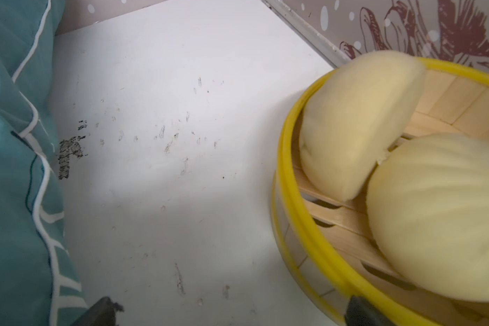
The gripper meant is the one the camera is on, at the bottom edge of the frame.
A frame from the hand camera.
Q1. Tell me the sideways offset of the yellow-rimmed bamboo steamer basket at pixel (283,149) relative to the end effector.
(A) right by 28 mm
(B) left by 28 mm
A1. A

Q2. Quick check: fingertips to the yellow-rimmed bamboo steamer basket at pixel (283,149), along the approach axis, how far?
(A) 65 mm
(B) 104 mm
A2. A

Q3. how far up or down should you move the gripper, in its own frame, to line up on the yellow-rimmed bamboo steamer basket at pixel (283,149)?
(A) down by 40 mm
(B) up by 40 mm
A3. B

